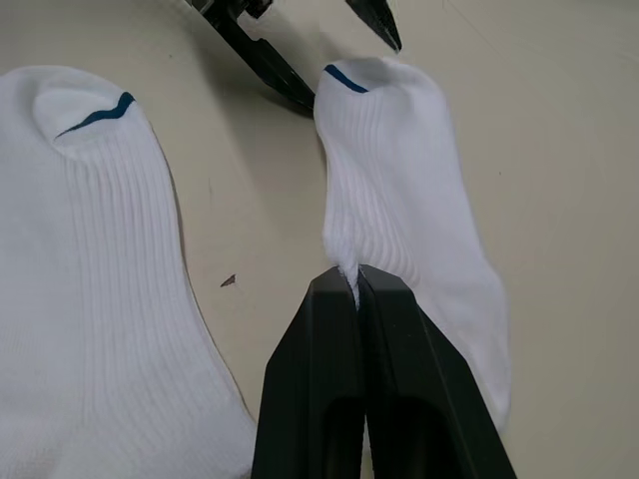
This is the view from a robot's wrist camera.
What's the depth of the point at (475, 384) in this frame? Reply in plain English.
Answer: 6 cm from the camera.
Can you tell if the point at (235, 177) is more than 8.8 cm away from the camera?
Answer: Yes
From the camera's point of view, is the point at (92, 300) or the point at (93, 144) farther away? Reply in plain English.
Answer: The more distant is the point at (93, 144).
